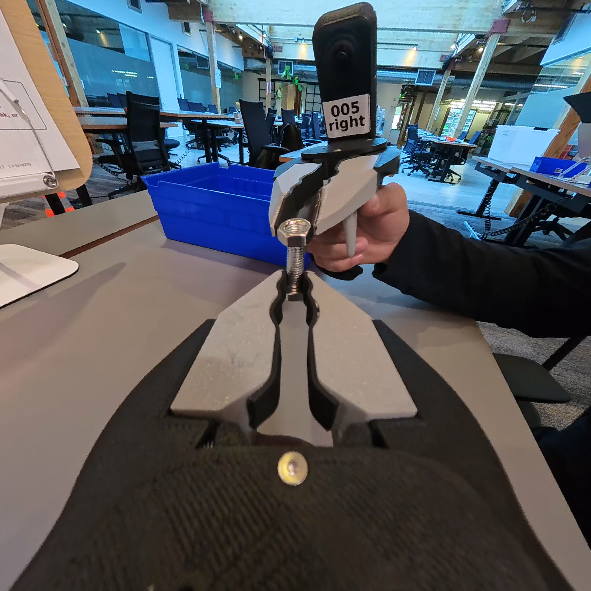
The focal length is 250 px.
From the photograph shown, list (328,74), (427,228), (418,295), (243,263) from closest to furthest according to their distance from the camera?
(328,74)
(427,228)
(418,295)
(243,263)

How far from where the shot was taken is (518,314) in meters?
0.304

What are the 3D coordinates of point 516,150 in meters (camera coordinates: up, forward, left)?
(1.578, 2.702, -2.403)

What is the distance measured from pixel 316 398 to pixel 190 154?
5805mm

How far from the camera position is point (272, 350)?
3.22 inches

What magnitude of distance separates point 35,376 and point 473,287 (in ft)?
1.480

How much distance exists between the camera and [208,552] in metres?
0.040

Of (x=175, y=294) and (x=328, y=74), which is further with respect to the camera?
(x=175, y=294)

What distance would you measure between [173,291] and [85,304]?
0.308 feet

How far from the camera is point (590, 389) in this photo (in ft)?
3.947

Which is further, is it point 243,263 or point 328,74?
point 243,263

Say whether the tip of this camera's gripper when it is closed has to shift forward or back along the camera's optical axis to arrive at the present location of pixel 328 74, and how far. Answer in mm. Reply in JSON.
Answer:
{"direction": "forward", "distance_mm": 40}

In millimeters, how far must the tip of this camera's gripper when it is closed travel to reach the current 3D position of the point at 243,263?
265

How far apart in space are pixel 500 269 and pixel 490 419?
0.573ft

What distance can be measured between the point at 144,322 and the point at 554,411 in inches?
63.92

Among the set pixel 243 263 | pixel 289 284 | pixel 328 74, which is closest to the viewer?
pixel 289 284

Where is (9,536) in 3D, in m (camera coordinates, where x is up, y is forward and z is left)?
(-0.132, 0.136, 0.157)

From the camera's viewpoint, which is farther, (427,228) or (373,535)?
(427,228)

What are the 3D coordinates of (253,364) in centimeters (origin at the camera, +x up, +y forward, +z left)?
(-2.1, 7.7, 1.3)

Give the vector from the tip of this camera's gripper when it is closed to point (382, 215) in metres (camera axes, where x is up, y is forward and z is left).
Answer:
(0.058, 0.071, -0.079)

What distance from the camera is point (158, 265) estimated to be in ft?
1.228

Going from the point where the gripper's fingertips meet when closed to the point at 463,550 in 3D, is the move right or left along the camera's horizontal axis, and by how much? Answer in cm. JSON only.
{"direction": "right", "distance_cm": 2.7}

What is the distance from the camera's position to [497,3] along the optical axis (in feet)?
14.922

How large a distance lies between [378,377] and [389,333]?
0.070 ft

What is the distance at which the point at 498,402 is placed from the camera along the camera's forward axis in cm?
23.0

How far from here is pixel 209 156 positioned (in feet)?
13.405

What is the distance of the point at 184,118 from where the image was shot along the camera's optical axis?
3169mm
